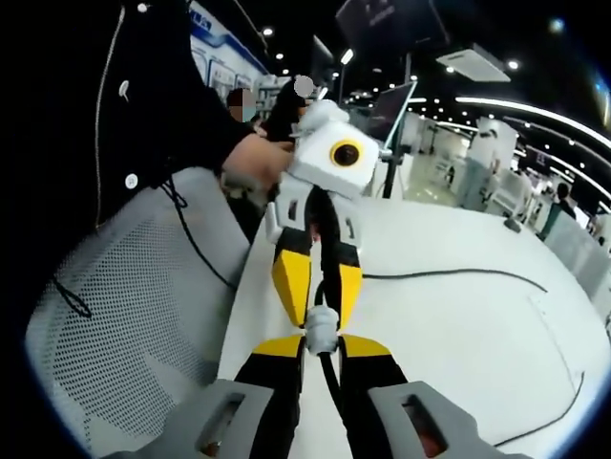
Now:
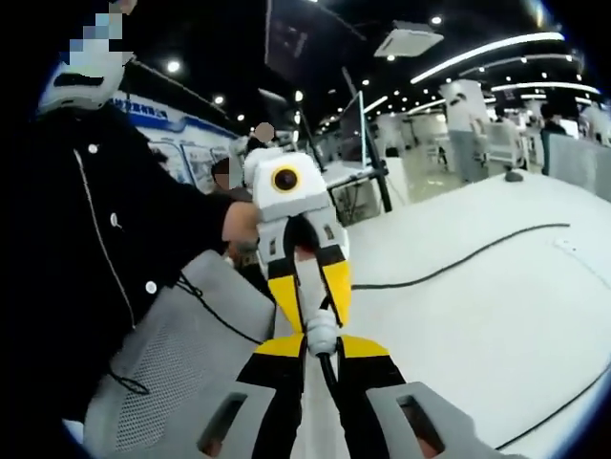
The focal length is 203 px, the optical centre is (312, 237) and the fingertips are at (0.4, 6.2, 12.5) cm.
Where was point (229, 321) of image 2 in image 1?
[202, 248]
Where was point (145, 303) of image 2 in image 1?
[118, 200]
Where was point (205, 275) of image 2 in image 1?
[193, 190]
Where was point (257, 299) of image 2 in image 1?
[235, 235]
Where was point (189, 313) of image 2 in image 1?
[163, 224]
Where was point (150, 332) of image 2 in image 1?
[113, 237]
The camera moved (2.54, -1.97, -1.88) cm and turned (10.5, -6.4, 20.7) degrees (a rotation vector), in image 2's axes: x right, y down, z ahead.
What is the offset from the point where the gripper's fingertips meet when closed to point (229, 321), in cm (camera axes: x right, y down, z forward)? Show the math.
Same point in image 1: (202, 248)
Lens distortion: significant, but it mostly cancels in the depth
Corrected for the turn = (202, 248) rotated by (-10.5, 6.4, -20.7) degrees = (243, 318)
Shift in x = 243 - 229 = 14 px
Pixels from centre = 243 - 312 = -69 px
Depth = (focal length × move right - pixels from centre × move ahead) / shift = (203 × 2.54 - (-69) × (-1.88)) / 14 = (515.62 - 129.72) / 14 = 385.9 / 14 = 27.6 cm
Right of the camera ≈ -12.9 cm
Down from the camera ≈ 13.0 cm
From the fingertips = (right, down, depth) - fingertips = (-12.9, 13.0, 27.6) - (0.4, 6.2, 12.5) = (-13.3, 6.8, 15.1) cm
If I closed now, would that point be between the fingertips? no
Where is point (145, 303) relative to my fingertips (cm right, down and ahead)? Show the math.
Same point in image 1: (118, 200)
Lens distortion: too large to triangulate
Depth by eye ≈ 17.6 cm
Right of the camera ≈ -20.6 cm
Down from the camera ≈ 8.1 cm
From the fingertips = (right, down, depth) - fingertips = (-20.6, 8.1, 17.6) - (0.4, 6.2, 12.5) = (-21.0, 1.9, 5.1) cm
If I closed now, would that point be between the fingertips? no
